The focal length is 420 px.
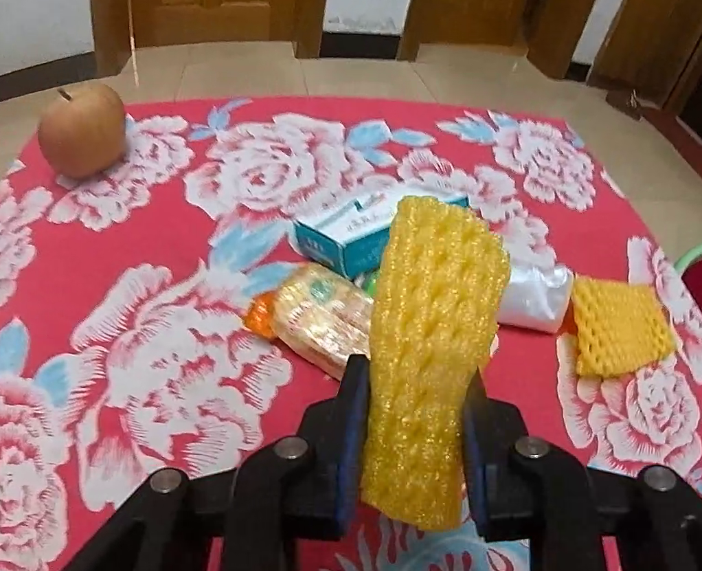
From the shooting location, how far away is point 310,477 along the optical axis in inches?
2.79

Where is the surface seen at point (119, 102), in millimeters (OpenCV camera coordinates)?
(-171, -124, 249)

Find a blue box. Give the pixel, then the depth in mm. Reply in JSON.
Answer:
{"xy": [353, 233], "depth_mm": 205}

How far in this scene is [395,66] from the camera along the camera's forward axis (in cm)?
165.9

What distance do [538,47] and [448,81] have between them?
0.807 meters

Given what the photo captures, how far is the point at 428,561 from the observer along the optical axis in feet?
0.482

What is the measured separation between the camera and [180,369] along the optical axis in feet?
0.627

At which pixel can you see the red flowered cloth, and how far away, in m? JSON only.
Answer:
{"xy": [147, 354], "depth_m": 0.193}

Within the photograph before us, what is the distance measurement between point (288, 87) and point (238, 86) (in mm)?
193

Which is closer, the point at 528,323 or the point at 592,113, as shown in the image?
the point at 528,323

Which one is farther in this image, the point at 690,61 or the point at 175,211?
the point at 690,61

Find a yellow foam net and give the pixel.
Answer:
(433, 347)

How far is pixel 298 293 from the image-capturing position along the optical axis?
0.197m

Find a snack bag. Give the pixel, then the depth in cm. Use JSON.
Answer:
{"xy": [320, 313], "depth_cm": 19.2}

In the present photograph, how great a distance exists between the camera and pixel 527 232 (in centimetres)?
27.5

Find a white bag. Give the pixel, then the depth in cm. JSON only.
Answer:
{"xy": [536, 297], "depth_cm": 20.7}

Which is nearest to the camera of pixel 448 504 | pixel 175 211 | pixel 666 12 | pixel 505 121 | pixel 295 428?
pixel 448 504

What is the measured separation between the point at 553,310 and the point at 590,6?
7.307 ft

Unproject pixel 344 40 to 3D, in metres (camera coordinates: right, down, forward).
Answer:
(-0.060, -1.032, 1.582)

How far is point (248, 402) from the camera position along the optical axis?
0.186 metres

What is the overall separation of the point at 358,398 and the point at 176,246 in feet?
0.611

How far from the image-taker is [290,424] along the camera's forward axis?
181 mm
